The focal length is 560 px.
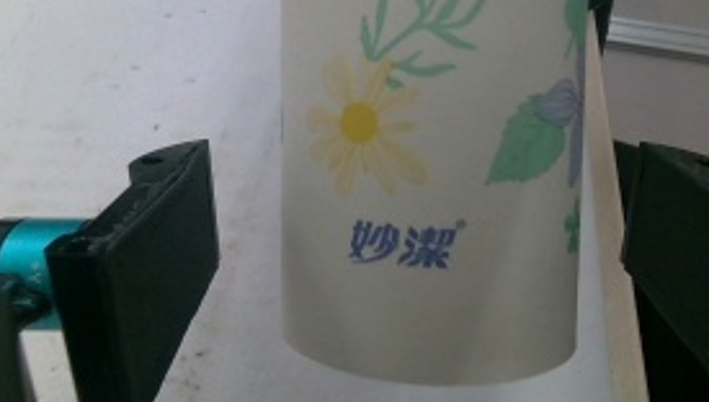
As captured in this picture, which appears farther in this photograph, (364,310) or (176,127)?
(176,127)

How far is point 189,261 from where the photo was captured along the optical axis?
9.4cm

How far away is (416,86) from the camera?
0.254ft

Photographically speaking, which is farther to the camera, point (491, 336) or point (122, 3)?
point (122, 3)

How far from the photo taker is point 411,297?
8.2 centimetres

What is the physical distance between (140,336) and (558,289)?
61mm

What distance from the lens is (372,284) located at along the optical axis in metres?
0.083

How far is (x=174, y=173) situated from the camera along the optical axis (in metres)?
0.092

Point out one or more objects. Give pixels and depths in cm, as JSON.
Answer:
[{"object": "cup", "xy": [431, 117], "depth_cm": 7.7}]

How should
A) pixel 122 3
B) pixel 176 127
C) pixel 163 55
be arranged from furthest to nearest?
pixel 122 3
pixel 163 55
pixel 176 127

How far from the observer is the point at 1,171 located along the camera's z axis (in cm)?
25.2

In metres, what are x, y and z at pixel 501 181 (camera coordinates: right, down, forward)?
(0.021, -0.003, 0.079)

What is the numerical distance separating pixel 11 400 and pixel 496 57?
0.068m

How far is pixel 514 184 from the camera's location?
7.9 centimetres

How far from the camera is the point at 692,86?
1.018m

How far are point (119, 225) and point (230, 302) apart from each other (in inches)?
5.57

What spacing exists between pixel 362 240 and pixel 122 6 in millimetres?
292

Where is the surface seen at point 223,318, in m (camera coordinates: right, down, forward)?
(-0.048, 0.043, 0.209)
